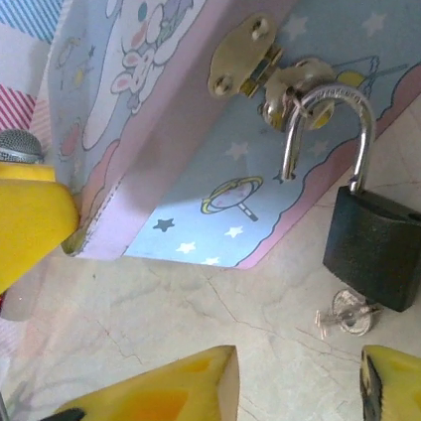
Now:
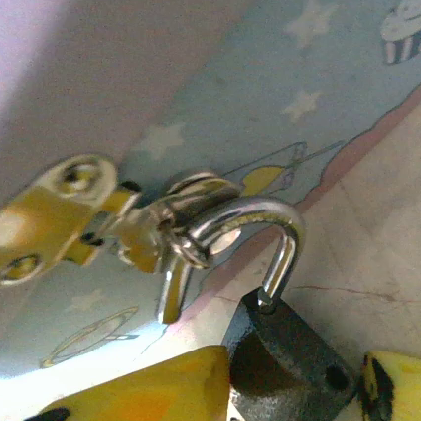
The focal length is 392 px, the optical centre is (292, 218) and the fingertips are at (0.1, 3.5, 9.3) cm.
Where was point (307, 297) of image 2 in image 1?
[383, 192]
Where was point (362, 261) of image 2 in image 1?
out of view
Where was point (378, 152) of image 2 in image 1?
out of view
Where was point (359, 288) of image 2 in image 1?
[420, 179]
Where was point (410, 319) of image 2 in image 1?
out of view
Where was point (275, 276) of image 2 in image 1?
[358, 162]
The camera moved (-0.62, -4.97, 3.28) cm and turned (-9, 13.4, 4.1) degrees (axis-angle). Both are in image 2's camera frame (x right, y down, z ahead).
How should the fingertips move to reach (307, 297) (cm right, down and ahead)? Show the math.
Same point in image 1: (383, 192)
Lens distortion: small
Without the rotation = (383, 192) rotated by (9, -13.4, -4.1) degrees = (286, 127)
Parallax in y = 127 - 297 = -170 px
Pixels from centre = 127 - 218 = -91 px
Depth = (focal length × move down - pixels from centre × move ahead) / parallax = (392 × (-4.97) - (-91) × 3.28) / (-170) = (-1948.24 - (-298.48)) / (-170) = -1649.76 / (-170) = 9.7 cm
Right of the camera = (x - centre x) × depth / focal length = (307 - 292) × 9.7 / 392 = 0.4 cm
Down from the camera = (y - centre y) × depth / focal length = (297 - 218) × 9.7 / 392 = 2.0 cm
Offset = (right, down, depth) - fingertips = (0.4, 2.0, 9.7) - (0.1, 3.5, 9.3) = (0.3, -1.5, 0.4) cm
Would the fingertips close on that exact spot? maybe
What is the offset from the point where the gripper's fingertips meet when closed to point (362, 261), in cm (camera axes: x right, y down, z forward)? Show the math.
Same point in image 1: out of view, so can't triangulate
Estimated depth ≈ 9.1 cm
Right of the camera = (x - centre x) × depth / focal length = (362 - 292) × 9.1 / 392 = 1.6 cm
Down from the camera = (y - centre y) × depth / focal length = (261 - 218) × 9.1 / 392 = 1.0 cm
Offset = (right, down, depth) - fingertips = (1.6, 1.0, 9.1) - (0.1, 3.5, 9.3) = (1.5, -2.5, -0.2) cm
Would the fingertips close on that exact spot? no
